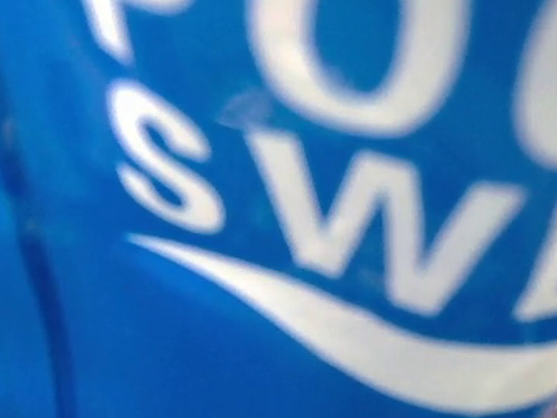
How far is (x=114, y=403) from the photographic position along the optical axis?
0.05 meters

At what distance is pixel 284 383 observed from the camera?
0.05 metres

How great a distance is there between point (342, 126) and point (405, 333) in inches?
0.71

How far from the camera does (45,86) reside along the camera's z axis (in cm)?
4.3

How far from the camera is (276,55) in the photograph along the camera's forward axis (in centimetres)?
4.2

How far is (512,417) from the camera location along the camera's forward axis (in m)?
0.06

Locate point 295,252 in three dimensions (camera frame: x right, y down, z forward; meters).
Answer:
(0.001, 0.003, 0.047)

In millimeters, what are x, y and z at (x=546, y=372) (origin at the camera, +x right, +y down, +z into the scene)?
(25, 15, 55)

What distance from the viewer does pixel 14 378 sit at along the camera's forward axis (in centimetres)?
5.6

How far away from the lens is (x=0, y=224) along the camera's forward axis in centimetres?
4.8

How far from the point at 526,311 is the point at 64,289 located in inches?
1.52

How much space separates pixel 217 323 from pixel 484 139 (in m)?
0.03

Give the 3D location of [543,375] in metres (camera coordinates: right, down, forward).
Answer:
(0.025, 0.015, 0.055)

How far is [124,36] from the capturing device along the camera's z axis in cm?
4.2

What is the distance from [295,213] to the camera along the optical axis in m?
0.05

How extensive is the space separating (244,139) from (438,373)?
2.6 centimetres
